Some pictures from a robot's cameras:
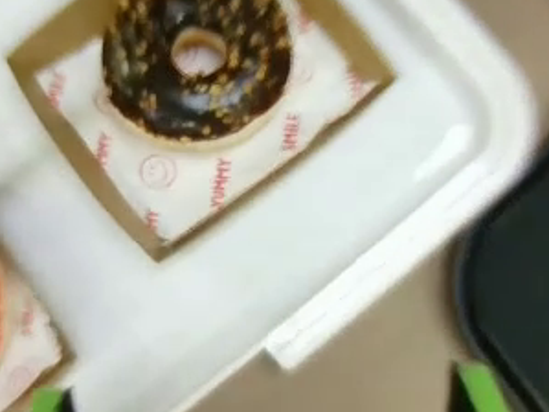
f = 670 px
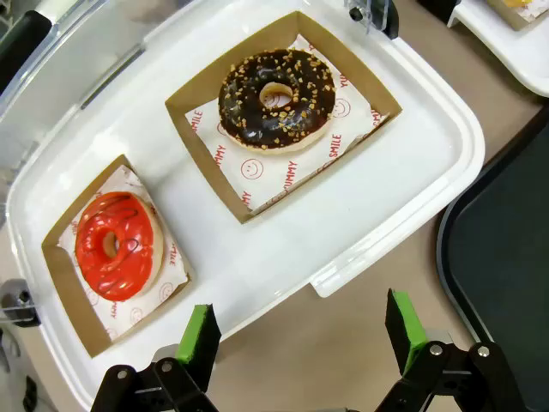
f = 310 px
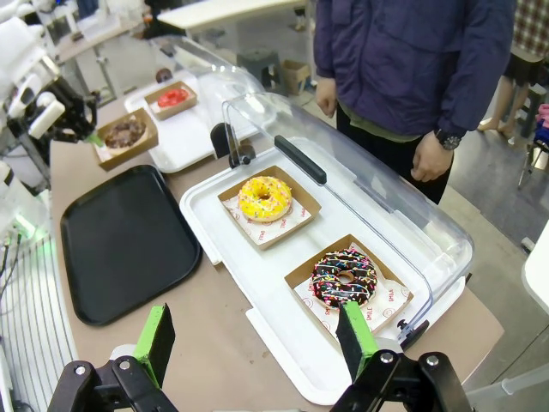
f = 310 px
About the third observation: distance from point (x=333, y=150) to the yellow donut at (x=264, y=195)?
20.0 centimeters.

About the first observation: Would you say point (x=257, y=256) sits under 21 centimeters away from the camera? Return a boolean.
False

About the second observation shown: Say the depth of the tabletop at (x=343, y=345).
22.3 centimeters.

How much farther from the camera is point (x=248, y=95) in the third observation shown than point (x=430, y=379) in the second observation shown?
42.0 centimeters.

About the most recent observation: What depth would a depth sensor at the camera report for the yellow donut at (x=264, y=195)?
55.2 centimeters.

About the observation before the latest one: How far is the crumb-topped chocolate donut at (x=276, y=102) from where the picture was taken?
23.7 centimeters.

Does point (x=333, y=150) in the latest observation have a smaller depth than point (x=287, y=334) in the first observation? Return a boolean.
False

